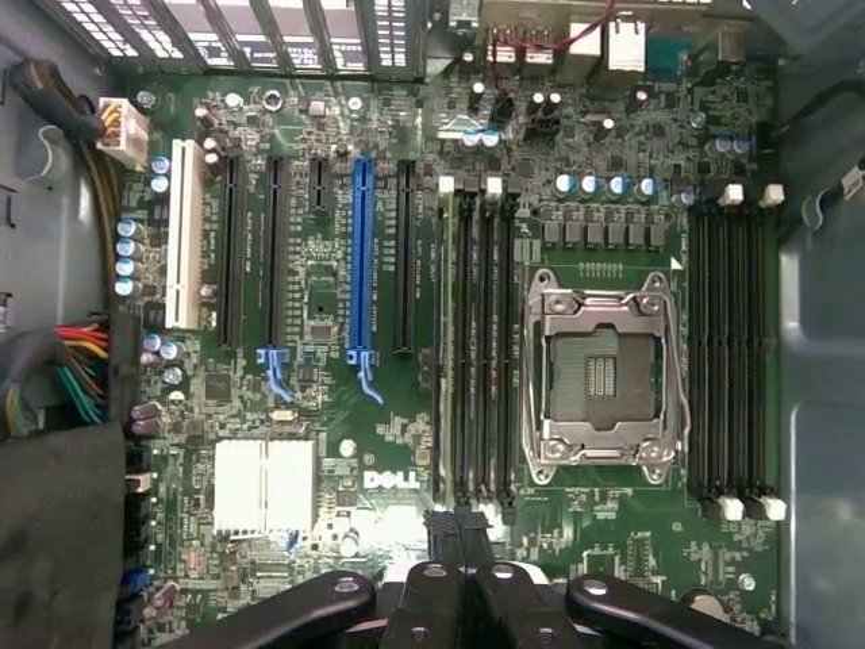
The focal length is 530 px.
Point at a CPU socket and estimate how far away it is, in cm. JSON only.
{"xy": [604, 404], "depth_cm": 25.8}
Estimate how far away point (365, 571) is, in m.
0.253
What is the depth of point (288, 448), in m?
0.246
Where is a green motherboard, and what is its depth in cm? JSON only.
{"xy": [410, 426], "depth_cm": 25.6}
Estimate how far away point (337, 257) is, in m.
0.258
